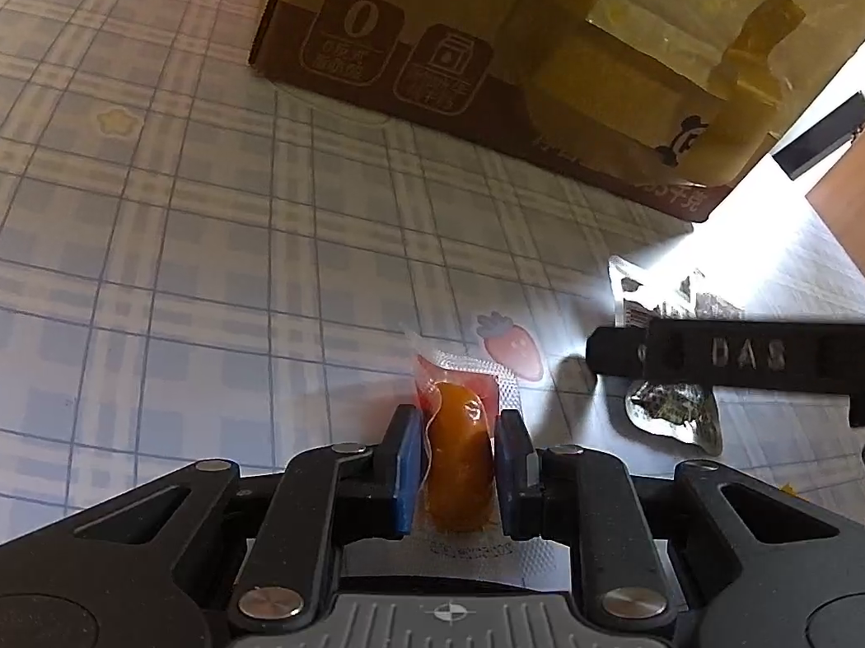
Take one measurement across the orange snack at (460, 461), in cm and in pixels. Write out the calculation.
Physical span ≈ 3.7 cm
Edge pixels: (460, 385), (460, 531)
Span in pixels = 531 − 385 = 146 px
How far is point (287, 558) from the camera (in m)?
0.068
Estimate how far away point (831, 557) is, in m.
0.061
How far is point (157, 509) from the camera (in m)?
0.080
